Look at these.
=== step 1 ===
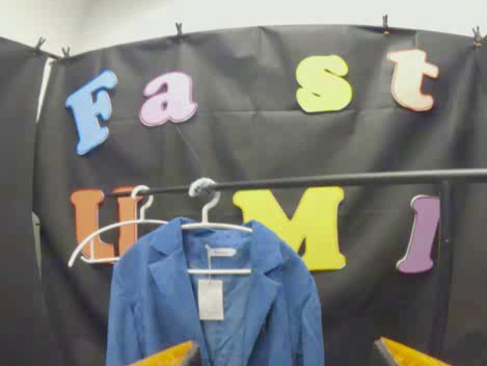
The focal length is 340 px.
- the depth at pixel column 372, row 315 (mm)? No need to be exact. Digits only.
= 1002
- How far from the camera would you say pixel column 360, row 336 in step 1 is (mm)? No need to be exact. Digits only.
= 999
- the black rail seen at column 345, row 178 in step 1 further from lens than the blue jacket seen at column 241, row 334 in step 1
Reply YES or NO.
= NO
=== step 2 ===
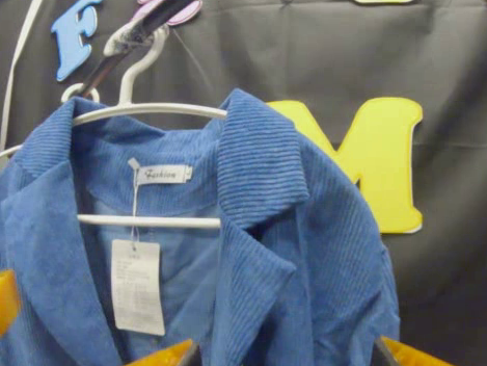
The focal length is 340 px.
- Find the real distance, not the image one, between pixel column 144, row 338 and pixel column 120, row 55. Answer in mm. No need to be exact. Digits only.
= 299
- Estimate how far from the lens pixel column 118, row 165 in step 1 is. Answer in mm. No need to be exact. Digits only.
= 1204
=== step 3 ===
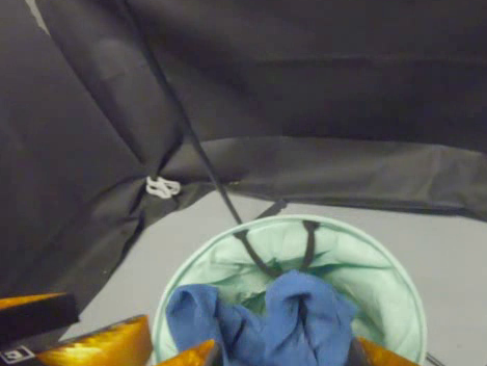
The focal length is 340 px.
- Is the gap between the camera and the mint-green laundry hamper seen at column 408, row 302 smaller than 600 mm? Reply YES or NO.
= YES
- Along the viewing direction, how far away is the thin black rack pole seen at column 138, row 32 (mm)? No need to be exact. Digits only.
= 536
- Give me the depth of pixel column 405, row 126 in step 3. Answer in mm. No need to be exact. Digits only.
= 721
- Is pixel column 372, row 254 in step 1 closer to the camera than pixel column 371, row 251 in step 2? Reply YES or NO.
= NO
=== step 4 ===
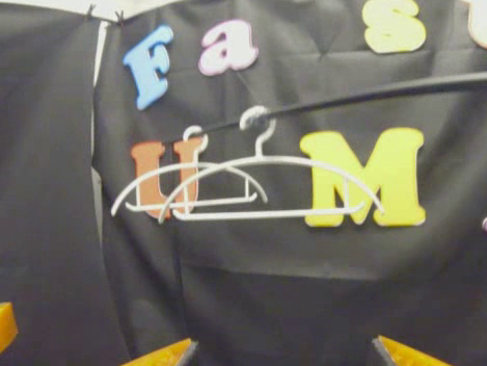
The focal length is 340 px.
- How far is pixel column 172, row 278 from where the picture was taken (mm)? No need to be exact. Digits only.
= 1169
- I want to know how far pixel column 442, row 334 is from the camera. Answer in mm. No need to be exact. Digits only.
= 808
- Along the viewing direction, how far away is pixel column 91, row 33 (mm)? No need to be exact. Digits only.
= 1207
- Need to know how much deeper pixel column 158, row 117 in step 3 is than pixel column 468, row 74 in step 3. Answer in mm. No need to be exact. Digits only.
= 463
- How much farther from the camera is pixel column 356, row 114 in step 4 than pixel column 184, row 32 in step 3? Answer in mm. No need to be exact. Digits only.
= 248
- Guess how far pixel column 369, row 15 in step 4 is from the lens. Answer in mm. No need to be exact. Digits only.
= 926
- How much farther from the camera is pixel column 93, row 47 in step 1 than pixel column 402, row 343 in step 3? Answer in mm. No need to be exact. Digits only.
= 1051
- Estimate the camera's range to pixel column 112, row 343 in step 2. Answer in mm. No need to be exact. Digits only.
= 249
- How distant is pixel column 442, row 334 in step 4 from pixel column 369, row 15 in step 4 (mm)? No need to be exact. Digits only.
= 1225
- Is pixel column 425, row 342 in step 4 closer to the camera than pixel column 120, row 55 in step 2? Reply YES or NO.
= NO
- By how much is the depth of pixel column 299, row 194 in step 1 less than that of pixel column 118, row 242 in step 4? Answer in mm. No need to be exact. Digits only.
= 175
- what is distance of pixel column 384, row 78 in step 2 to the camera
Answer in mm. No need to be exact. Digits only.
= 636
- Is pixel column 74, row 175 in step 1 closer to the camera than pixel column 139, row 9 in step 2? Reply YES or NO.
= NO
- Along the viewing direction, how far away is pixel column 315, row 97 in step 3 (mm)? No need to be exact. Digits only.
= 739
